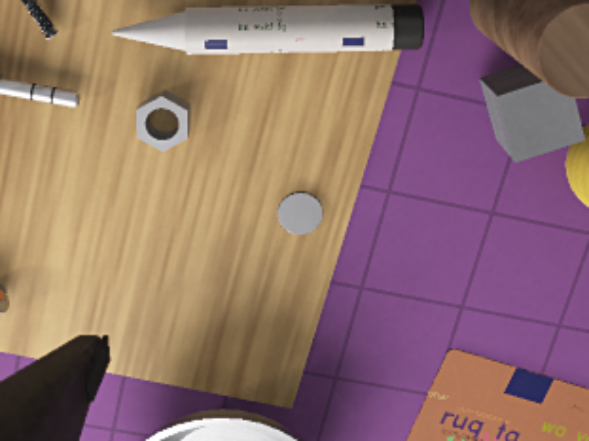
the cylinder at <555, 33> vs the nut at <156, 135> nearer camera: The cylinder.
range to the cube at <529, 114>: 298mm.
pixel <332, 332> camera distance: 365mm.
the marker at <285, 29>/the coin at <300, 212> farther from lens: The coin.
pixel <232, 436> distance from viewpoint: 379mm.
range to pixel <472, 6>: 302mm.
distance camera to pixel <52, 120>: 321mm.
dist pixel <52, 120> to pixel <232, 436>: 160mm.
